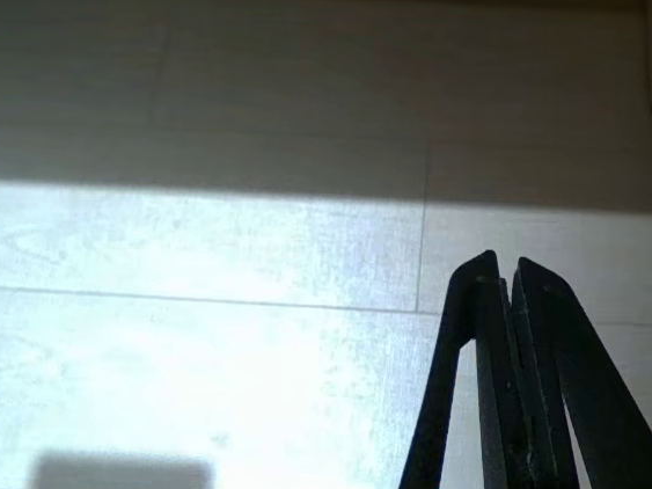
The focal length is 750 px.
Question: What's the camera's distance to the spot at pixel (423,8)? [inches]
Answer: 34.9 inches.

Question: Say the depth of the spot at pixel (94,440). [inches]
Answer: 28.4 inches.

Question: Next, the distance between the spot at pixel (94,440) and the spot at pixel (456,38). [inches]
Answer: 22.4 inches.

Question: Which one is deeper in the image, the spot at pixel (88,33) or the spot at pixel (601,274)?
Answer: The spot at pixel (88,33).

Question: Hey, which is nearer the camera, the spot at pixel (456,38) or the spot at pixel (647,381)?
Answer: The spot at pixel (647,381).

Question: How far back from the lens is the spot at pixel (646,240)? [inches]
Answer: 28.7 inches.

